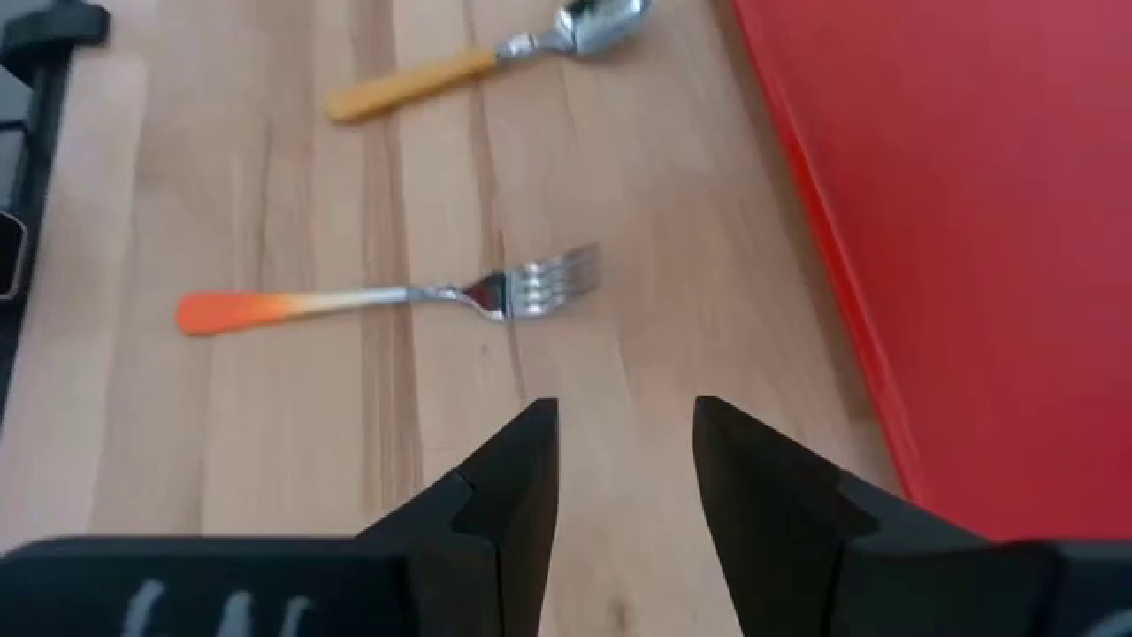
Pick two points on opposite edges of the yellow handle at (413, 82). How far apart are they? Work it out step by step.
Actual span ≈ 9.4 cm
Opposite edges: (327, 113), (494, 53)
Span in pixels = sqrt((494 - 327)^2 + (113 - 53)^2) = 177 px
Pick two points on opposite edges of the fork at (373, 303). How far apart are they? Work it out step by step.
Actual span ≈ 19.6 cm
Opposite edges: (181, 327), (598, 276)
Span in pixels = sqrt((598 - 181)^2 + (327 - 276)^2) = 420 px
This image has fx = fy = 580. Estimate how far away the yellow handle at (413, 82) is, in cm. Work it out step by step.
Depth = focal length * actual span / span in pixels = 580 * 9.4 / 177 = 30.8 cm
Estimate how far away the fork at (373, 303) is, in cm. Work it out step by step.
Depth = focal length * actual span / span in pixels = 580 * 19.6 / 420 = 27.1 cm
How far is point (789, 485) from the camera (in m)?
0.07
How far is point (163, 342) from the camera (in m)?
0.27
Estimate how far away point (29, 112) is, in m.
0.32
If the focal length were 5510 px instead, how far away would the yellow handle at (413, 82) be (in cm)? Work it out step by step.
Depth = focal length * actual span / span in pixels = 5510 * 9.4 / 177 = 292.6 cm
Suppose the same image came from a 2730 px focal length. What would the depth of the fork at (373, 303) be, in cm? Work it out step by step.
Depth = focal length * actual span / span in pixels = 2730 * 19.6 / 420 = 127.4 cm
